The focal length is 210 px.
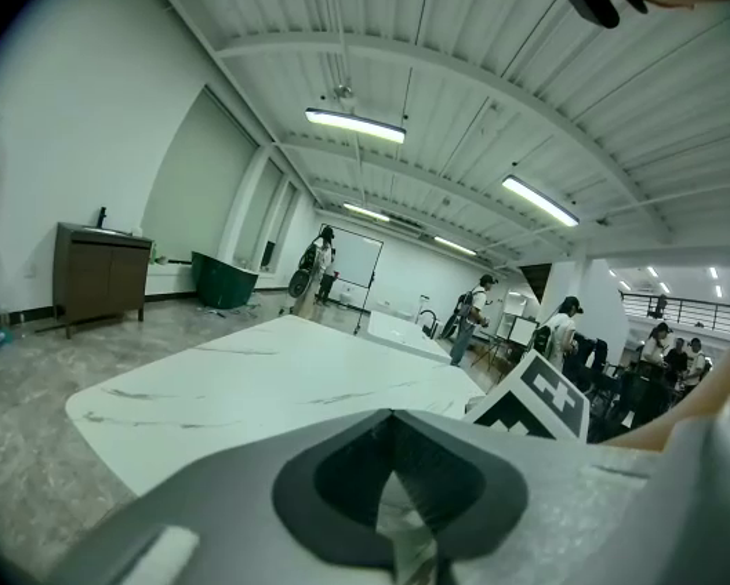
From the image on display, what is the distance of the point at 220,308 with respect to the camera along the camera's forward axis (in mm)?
2560

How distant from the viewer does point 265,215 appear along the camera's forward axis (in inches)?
159.08

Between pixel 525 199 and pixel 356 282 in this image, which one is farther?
pixel 356 282

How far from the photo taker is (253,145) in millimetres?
2888

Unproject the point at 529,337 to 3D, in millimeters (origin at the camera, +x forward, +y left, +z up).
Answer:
(2626, -2562, -685)

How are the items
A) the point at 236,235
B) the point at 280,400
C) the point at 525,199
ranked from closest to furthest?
the point at 280,400 → the point at 525,199 → the point at 236,235

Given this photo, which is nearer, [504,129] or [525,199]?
[504,129]

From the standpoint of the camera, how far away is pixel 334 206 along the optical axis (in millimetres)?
4818

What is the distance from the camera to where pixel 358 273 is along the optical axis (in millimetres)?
3816

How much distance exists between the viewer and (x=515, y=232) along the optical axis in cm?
343.8

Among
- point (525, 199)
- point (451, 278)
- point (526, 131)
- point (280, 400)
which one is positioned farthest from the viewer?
point (451, 278)

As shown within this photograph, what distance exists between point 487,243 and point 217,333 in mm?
4874

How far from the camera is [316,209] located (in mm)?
4980

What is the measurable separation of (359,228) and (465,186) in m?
2.46

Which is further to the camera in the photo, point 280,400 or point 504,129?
point 504,129

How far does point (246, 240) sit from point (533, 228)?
5.17m

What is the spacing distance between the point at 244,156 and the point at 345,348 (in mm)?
3742

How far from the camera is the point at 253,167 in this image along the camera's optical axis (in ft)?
9.96

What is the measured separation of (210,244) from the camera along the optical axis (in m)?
2.84

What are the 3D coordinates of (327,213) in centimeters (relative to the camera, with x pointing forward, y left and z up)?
(470.4, 88.0, 184.2)

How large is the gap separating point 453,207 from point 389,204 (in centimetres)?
142.2

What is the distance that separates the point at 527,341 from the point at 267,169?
545.1cm

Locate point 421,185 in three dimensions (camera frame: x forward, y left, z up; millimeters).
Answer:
(3396, -965, 1916)
